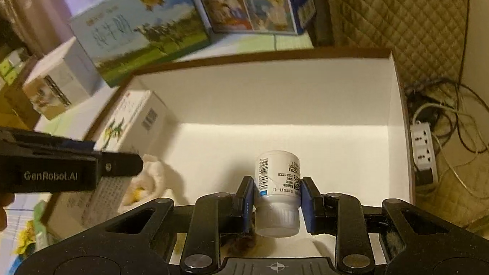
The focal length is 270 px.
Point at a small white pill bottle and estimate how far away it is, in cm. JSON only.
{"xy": [276, 200], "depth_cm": 12.6}
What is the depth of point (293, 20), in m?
0.48
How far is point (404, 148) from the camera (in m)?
0.19
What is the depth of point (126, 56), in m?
0.52
